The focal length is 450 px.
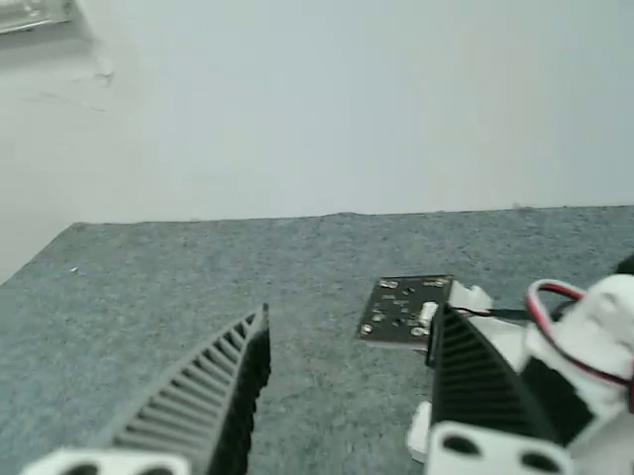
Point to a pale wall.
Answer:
[347, 99]

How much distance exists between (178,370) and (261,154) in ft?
1.40

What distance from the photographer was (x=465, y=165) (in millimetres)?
472

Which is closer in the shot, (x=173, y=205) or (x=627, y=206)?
(x=627, y=206)

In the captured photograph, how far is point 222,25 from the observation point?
43.9 centimetres

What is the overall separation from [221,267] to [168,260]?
69 mm

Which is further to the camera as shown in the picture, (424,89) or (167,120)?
(167,120)

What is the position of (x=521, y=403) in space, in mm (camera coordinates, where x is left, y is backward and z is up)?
(-39, -85, -31)

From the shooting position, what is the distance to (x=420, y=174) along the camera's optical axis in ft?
1.59

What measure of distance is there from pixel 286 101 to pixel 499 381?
16.55 inches

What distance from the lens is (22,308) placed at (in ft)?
1.49

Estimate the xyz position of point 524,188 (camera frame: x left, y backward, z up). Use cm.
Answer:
(-22.1, -47.3, 5.3)

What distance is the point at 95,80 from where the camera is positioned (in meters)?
0.49

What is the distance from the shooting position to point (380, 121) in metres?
0.46

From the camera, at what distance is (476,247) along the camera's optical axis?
43.5cm

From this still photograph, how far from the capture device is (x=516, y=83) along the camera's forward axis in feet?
1.39

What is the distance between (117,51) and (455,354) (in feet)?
1.62

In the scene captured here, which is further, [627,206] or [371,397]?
[627,206]
